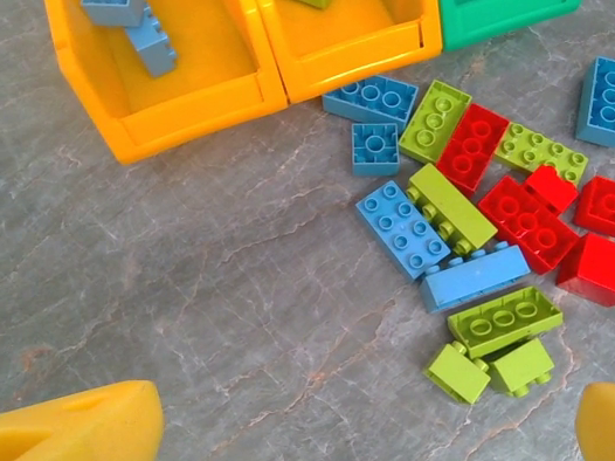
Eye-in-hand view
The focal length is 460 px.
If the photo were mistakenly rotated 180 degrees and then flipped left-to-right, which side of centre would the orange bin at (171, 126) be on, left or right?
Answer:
left
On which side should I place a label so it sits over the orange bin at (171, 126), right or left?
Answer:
left
